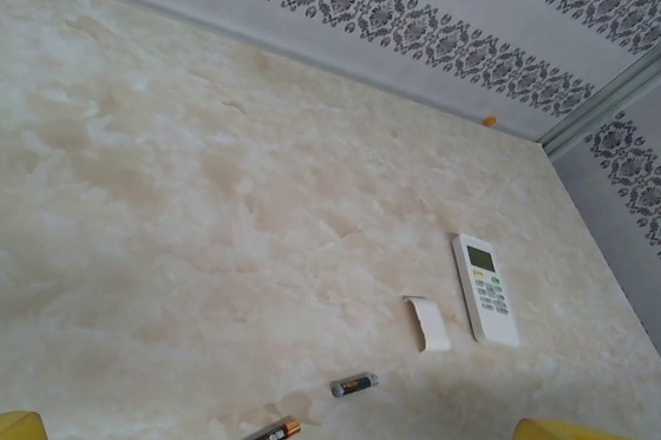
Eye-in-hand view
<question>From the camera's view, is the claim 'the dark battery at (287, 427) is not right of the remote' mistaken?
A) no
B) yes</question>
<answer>A)</answer>
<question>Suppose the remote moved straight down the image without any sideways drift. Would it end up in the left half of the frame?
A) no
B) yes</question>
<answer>A)</answer>
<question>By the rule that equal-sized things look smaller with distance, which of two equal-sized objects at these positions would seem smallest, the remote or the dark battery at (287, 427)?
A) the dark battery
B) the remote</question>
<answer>B)</answer>
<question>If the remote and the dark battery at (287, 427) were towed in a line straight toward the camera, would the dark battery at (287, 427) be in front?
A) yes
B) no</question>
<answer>A)</answer>
